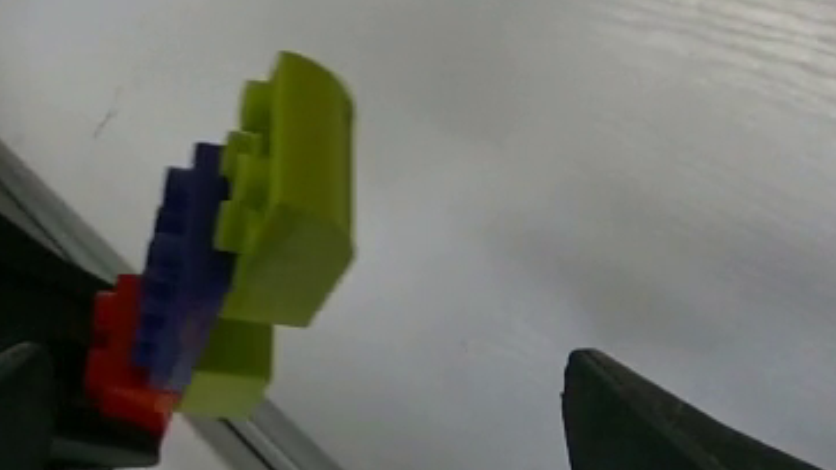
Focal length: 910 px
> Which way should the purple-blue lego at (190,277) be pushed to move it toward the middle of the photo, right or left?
right
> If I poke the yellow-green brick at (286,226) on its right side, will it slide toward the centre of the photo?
no
